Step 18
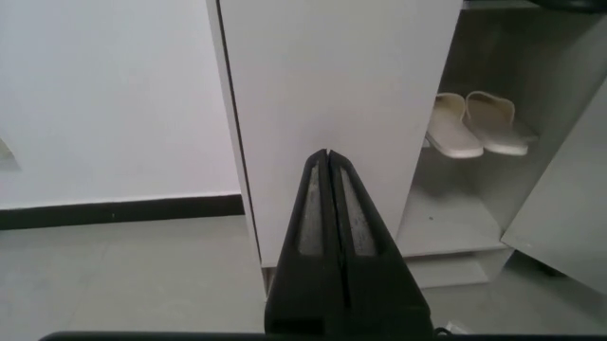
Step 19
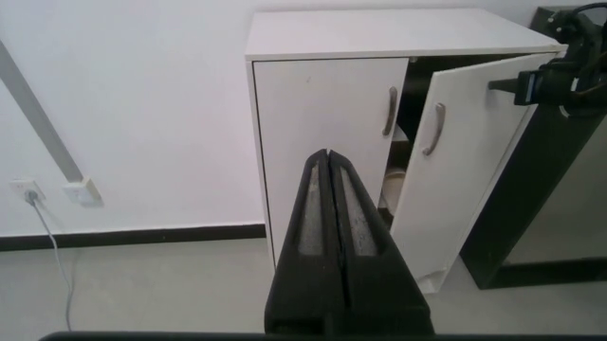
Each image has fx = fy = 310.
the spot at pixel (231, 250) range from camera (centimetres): 107
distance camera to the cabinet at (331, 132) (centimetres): 53
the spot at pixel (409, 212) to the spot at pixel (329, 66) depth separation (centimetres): 19
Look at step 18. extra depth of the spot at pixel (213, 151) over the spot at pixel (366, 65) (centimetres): 37
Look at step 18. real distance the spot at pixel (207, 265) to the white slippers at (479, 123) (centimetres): 62
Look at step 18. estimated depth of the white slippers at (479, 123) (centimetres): 49
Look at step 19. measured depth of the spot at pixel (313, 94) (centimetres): 49
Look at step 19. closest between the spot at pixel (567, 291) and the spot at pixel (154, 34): spot at pixel (154, 34)
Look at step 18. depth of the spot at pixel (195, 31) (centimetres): 54
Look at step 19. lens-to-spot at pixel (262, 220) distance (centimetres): 107
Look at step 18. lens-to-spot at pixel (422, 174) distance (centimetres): 73
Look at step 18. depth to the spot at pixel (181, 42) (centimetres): 55
